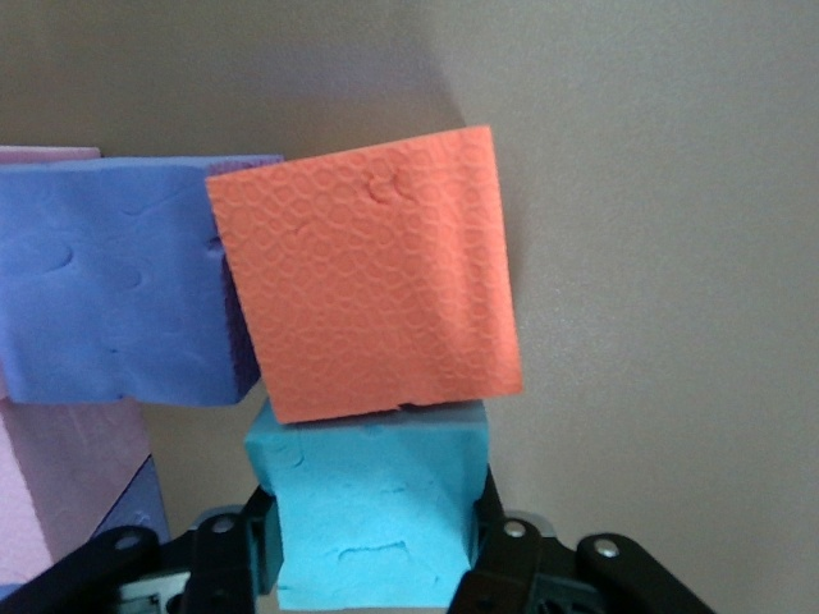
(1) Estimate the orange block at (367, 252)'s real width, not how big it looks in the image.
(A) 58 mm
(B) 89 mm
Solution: (A) 58 mm
